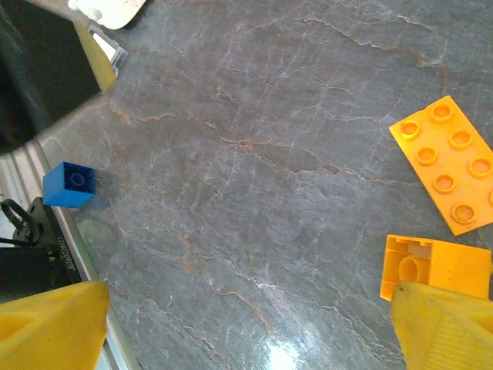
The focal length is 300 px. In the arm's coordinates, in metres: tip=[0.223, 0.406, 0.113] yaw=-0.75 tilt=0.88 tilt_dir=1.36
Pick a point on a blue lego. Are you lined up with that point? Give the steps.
Blue lego: at (69, 185)
Spot straight below the gripper: (338, 282)
Error right in the picture ≈ -0.252 m
Error up in the picture ≈ 0.085 m
Picture right, in the arm's axes = (cos(yaw), sin(yaw)) = (cos(-0.75), sin(-0.75)) = (0.732, -0.682)
Picture up, in the arm's axes = (-sin(yaw), cos(yaw)) = (0.682, 0.732)
Move = error right × picture right + error up × picture up = -0.252 × (0.732, -0.682) + 0.085 × (0.682, 0.732) = (-0.126, 0.234) m
New position = tip + move = (0.223, 0.406) + (-0.126, 0.234) = (0.097, 0.640) m
Distance to move = √((-0.126)² + 0.234²) = 0.266 m
Lined up (within 0.02 m)? 0.266 ≥ 0.02, so no
